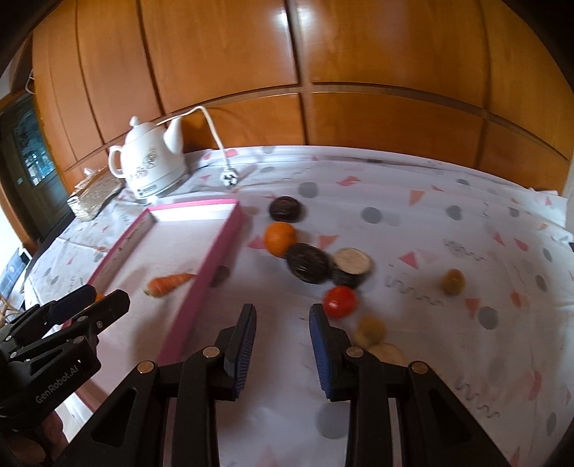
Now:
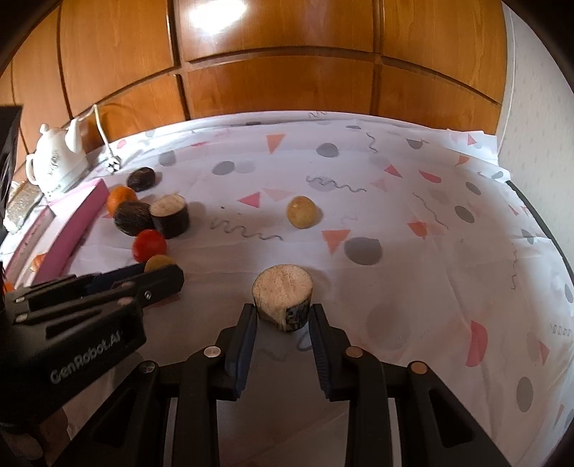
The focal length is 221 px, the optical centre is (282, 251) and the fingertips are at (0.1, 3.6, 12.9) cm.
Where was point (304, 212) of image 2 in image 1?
[459, 285]
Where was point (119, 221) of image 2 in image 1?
[303, 269]
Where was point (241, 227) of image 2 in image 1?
[412, 288]
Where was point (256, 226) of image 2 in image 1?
[422, 289]
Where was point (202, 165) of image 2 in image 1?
[349, 207]
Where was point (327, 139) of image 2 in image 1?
[454, 202]
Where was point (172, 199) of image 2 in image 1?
[354, 254]
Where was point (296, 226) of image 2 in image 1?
[449, 293]
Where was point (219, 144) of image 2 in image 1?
[362, 186]
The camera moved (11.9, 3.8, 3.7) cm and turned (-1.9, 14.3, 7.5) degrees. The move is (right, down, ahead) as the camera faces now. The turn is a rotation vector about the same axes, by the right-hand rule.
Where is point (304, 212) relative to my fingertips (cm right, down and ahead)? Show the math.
Match in image 1: (459, 285)
Lens distortion: too large to triangulate
Depth by eye ≈ 17.5 cm
Right of the camera = (x - centre x) × depth / focal length = (304 - 282) × 17.5 / 221 = 1.7 cm
Down from the camera = (y - centre y) × depth / focal length = (212 - 251) × 17.5 / 221 = -3.1 cm
Offset = (right, down, depth) - fingertips = (1.7, -3.1, 17.5) - (0.1, 3.6, 12.9) = (1.6, -6.7, 4.6) cm
Between the fingers? no
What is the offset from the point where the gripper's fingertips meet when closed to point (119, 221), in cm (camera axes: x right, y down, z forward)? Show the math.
Match in image 1: (303, 269)
Lens distortion: too large to triangulate
Depth by eye ≈ 16.4 cm
Right of the camera ≈ -15.2 cm
Down from the camera ≈ -2.7 cm
Offset = (right, down, depth) - fingertips = (-15.2, -2.7, 16.4) - (0.1, 3.6, 12.9) = (-15.3, -6.3, 3.5) cm
Between the fingers? no
